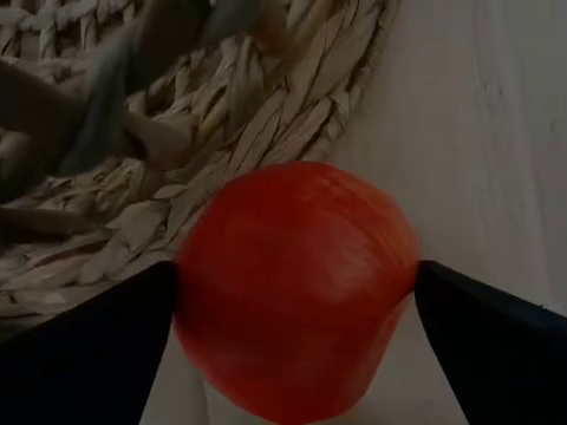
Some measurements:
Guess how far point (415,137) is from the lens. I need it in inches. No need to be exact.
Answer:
Approximately 6 inches
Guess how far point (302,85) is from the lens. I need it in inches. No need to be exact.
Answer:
Approximately 6 inches
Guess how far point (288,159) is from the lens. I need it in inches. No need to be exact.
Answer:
Approximately 6 inches
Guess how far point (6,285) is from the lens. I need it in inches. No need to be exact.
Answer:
Approximately 6 inches
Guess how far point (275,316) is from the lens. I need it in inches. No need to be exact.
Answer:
Approximately 4 inches
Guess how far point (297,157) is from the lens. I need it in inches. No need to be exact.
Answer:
Approximately 6 inches
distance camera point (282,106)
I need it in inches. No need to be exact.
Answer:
Approximately 6 inches
